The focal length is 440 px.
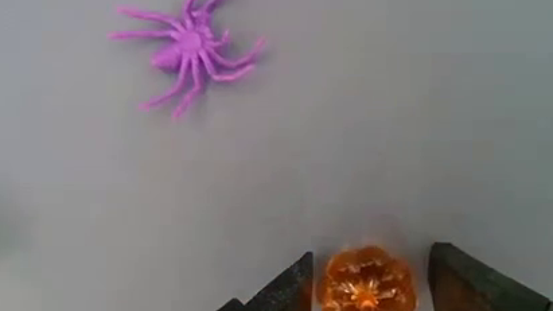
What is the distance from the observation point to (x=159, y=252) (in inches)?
4.25

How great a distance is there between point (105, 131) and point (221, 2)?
0.041 m

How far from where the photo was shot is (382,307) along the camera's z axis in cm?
9.3

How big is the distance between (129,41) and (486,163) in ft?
0.290

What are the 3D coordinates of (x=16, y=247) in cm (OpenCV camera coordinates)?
(-6.3, 2.3, 11.2)

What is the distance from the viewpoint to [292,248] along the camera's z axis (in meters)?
0.104

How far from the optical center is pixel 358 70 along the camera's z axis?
0.333ft

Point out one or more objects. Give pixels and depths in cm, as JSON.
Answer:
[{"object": "small orange pumpkin trinket", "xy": [365, 296], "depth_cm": 9.4}, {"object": "purple spider", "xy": [190, 42], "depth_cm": 10.1}]

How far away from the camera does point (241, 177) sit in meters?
0.105

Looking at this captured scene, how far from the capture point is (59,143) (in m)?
0.110

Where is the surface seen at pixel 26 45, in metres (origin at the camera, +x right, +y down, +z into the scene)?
(-0.058, -0.025, 0.111)

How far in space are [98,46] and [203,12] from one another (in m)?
0.027

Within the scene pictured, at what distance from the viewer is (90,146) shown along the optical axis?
4.31 inches

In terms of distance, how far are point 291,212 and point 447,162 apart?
0.127ft

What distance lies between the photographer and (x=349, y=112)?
102mm
